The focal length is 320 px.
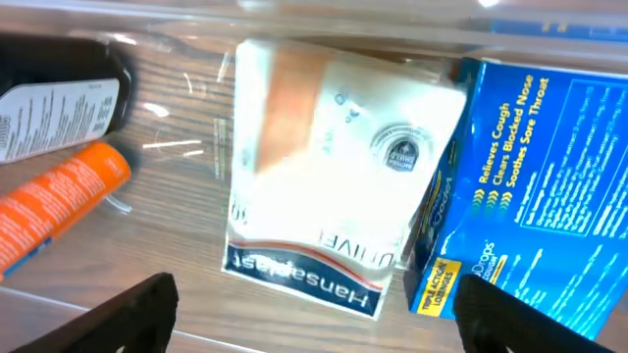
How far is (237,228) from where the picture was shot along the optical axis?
5.51 inches

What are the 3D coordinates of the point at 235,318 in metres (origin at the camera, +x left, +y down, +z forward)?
(0.052, 0.099, 0.218)

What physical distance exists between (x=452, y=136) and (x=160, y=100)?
14.5 centimetres

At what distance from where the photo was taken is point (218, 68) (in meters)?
0.158

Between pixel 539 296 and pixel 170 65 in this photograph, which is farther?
pixel 170 65

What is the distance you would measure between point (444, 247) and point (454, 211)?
17mm

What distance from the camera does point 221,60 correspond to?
0.156 m

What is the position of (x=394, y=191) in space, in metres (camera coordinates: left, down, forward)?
(-0.031, 0.006, 0.117)

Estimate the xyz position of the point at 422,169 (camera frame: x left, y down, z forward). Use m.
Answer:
(-0.039, -0.002, 0.113)

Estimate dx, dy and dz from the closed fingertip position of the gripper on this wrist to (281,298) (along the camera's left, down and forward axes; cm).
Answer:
(1.9, 4.5, 11.0)

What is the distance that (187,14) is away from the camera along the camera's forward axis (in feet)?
0.497

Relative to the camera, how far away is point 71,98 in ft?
0.440

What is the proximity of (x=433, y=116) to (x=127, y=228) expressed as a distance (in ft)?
0.648

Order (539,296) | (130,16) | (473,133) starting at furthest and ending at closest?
(130,16) > (539,296) > (473,133)

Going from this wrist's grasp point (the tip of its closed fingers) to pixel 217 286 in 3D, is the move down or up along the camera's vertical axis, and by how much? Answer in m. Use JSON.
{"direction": "down", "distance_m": 0.039}

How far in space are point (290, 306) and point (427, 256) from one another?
107mm

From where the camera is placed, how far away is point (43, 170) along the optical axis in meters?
0.201

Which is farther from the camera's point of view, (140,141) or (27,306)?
(27,306)

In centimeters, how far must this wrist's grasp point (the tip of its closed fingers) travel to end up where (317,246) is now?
3.9

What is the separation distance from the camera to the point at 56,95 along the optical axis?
0.127m

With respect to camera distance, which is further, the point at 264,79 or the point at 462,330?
the point at 264,79

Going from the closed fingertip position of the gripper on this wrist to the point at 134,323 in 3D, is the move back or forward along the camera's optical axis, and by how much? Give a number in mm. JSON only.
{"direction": "back", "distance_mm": 20}

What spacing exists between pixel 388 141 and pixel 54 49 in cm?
13.8

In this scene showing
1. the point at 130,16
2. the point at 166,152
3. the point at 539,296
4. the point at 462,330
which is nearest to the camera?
the point at 462,330

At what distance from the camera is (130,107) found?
6.87 inches

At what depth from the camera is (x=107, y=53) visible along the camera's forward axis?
15.3 centimetres

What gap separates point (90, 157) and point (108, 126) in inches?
0.71
